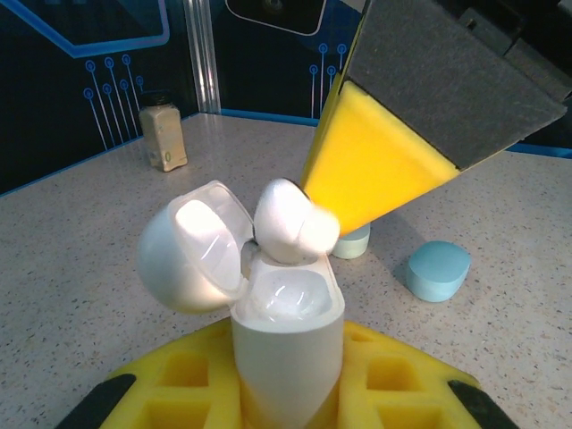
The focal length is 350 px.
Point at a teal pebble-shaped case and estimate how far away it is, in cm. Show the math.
Pixel: (438, 269)
Endpoints: (409, 257), (461, 283)
Size in the image = √((461 - 409)² + (283 - 257)²) = 58 px
Real size ≈ 4.3 cm
Depth = focal length × real size / size in the image = 350 × 4.3 / 58 = 25.9 cm
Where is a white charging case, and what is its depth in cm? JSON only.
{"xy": [286, 326], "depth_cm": 5.6}
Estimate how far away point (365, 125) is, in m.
0.08
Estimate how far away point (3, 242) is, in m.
0.35
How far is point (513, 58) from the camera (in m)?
0.09
